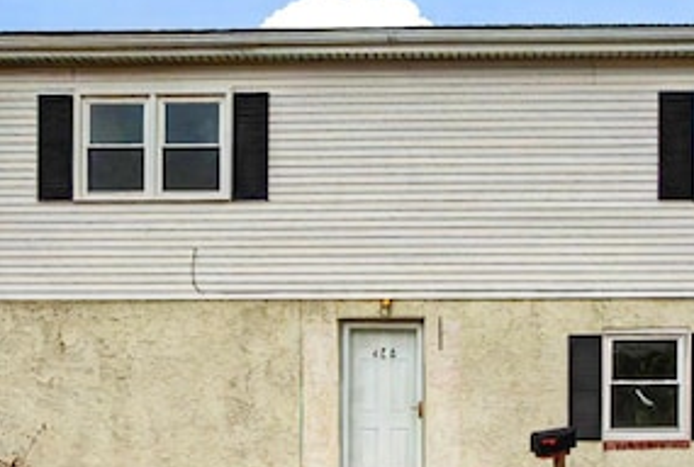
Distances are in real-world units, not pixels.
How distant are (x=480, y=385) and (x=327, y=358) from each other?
5.38ft

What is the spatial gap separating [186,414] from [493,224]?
3.82m

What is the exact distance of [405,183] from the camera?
11.2m

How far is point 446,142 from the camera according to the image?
1119 cm

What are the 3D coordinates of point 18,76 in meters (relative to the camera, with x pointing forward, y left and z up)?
(11.71, 3.52, 1.67)

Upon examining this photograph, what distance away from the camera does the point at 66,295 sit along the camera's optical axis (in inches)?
446

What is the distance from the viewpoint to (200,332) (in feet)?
36.5

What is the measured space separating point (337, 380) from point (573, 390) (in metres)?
2.48

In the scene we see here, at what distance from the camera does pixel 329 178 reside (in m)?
11.2

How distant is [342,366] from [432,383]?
97 centimetres

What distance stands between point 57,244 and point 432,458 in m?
4.60

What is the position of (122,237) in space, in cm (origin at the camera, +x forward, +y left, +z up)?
(1136, 237, -5)

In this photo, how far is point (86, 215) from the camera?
11.4 m

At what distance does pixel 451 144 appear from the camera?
11175 mm

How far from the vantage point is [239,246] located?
11223 mm

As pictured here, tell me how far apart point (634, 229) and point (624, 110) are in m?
1.28

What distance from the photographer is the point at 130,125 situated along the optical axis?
11.6 metres

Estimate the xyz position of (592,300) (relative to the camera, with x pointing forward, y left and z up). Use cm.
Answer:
(1080, -259, -70)
